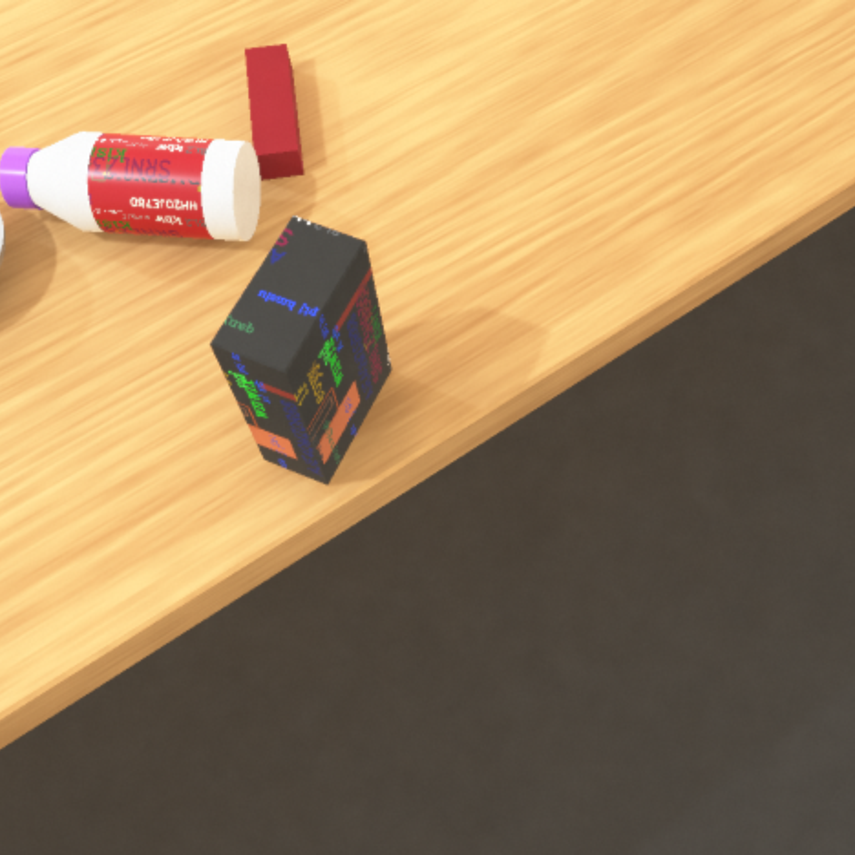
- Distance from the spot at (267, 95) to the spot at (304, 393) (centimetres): 22.7 centimetres
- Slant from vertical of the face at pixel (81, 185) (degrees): 47°
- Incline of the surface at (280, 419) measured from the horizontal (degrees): 90°
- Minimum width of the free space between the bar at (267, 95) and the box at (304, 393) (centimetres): 11.0 centimetres
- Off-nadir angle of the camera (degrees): 28°
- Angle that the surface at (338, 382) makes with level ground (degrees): 90°
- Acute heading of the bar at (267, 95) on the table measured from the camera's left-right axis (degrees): 82°
